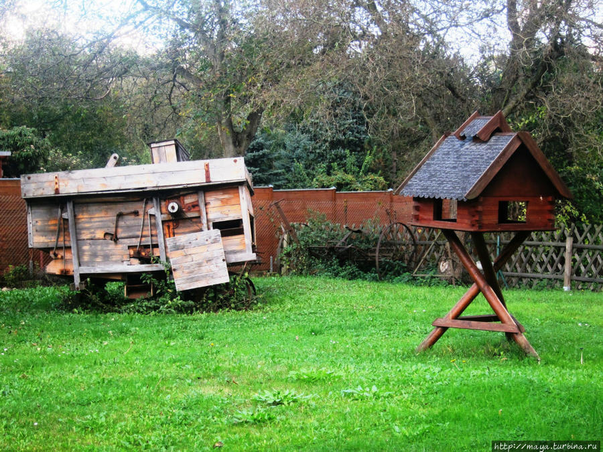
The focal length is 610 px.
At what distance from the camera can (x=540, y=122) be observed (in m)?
14.6

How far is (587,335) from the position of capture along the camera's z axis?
834 cm

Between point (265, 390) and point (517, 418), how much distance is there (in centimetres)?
222

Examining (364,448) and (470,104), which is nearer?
(364,448)

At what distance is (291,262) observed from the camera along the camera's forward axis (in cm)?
1695

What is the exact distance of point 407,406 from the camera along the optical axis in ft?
16.3

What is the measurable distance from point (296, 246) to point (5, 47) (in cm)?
1411

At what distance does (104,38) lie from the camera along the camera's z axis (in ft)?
60.0

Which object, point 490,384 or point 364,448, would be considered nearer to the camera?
point 364,448

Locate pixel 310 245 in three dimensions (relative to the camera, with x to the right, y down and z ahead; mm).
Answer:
(249, 535, 16688)

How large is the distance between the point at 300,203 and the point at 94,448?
14.5 m

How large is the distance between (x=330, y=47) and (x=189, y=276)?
23.6 feet

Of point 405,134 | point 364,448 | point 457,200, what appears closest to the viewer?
point 364,448

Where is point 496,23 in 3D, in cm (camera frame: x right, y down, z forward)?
(461, -479, 1436)

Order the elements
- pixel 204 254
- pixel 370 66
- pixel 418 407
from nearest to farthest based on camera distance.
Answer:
pixel 418 407, pixel 204 254, pixel 370 66

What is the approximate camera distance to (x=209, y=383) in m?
6.02

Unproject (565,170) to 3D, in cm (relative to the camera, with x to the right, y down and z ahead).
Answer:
(670, -141, 1536)

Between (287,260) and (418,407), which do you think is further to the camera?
(287,260)

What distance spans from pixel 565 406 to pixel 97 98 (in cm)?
1707

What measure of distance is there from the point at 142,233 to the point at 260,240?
650 centimetres

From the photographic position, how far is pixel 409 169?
20.8 m

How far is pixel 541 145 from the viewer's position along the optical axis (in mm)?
15227

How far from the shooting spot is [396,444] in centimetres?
419
